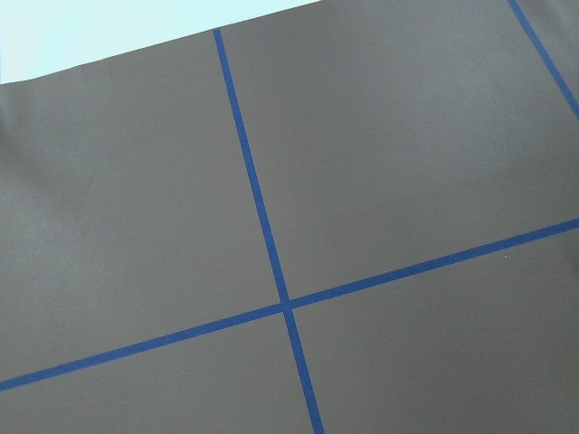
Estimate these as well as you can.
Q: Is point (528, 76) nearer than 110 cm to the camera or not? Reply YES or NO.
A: YES
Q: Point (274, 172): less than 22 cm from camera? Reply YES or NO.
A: NO
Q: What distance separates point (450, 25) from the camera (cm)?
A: 56.5
